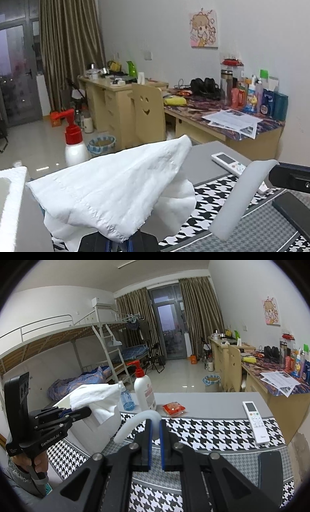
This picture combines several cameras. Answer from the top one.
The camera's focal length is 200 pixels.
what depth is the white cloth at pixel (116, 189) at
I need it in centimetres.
I'd estimate 9.5 centimetres.
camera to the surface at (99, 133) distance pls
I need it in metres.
2.687 metres or so.
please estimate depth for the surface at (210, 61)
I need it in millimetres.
About 1486 millimetres.
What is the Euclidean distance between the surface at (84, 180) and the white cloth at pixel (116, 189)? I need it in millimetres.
Straight line: 18 millimetres.
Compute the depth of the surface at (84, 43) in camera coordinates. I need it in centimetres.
Depth: 338.8 centimetres.
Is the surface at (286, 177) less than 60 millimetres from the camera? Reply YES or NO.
NO
